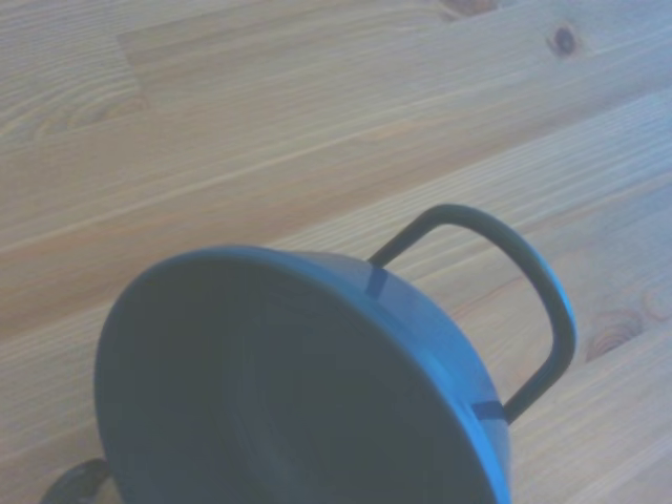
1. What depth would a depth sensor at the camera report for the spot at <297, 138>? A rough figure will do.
31cm
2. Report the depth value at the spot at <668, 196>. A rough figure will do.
33cm
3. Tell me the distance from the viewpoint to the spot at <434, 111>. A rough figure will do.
33cm
